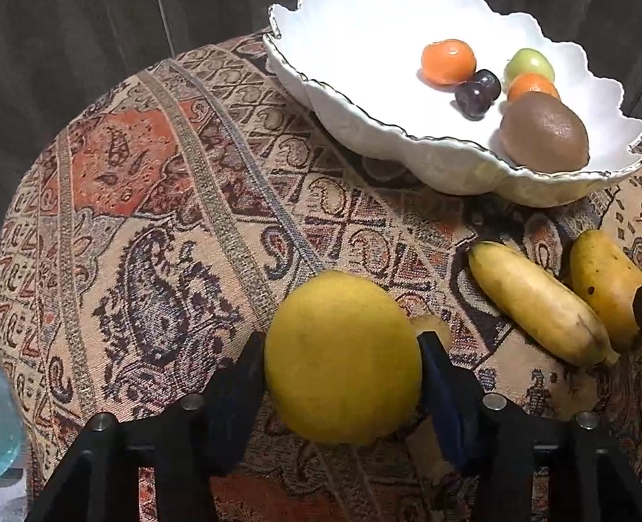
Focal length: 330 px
**Work out how far the bench at <160, 213> is from point <375, 130>. Roughly is fine.**
approximately 0.13 meters

**Distance of point <432, 311> relative to point <472, 285>? Roughly is fine.**
approximately 0.03 meters

**The bench at <160, 213> or point <367, 356>, farther from camera?**
the bench at <160, 213>

**Determine whether point <472, 285> is located at a distance greater than 0.26 meters from the camera. (Y/N)**
N

**What's the z-distance of point <344, 189> from the camera? Roughly is fine.**
approximately 0.18 meters

**Check which of point <375, 130> and point <156, 94> is farther from the camera.**
point <156, 94>

**From where this photo was taken, how far away is point <596, 120>? Roughly is fine.**
approximately 0.18 meters

